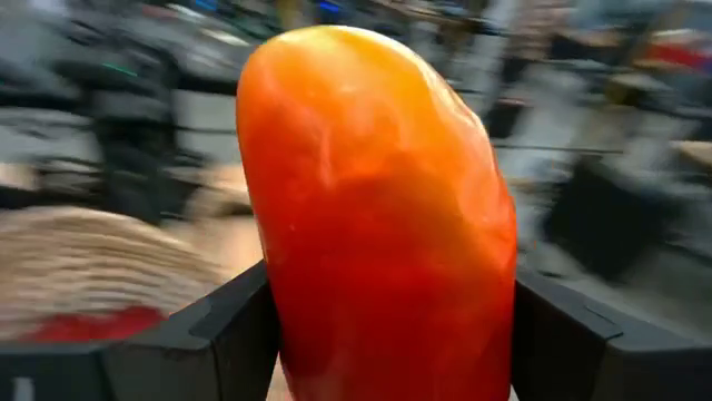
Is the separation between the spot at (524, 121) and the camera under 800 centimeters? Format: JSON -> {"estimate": true}
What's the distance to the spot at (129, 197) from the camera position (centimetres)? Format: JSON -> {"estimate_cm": 36.5}
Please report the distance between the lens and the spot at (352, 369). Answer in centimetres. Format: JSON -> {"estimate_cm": 7.5}
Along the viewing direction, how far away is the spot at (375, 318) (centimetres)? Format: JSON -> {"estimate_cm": 7.0}
